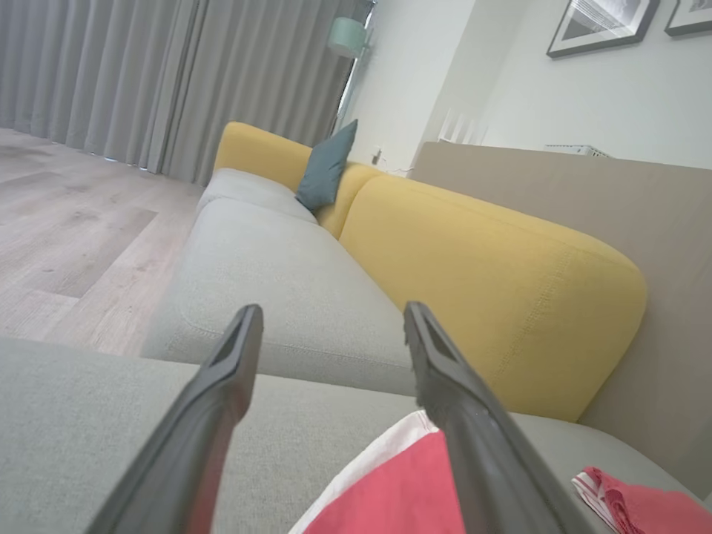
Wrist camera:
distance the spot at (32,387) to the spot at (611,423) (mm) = 997
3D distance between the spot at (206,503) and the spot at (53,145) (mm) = 3835
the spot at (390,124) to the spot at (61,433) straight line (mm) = 2382
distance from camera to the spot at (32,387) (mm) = 293
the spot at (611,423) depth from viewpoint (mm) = 781
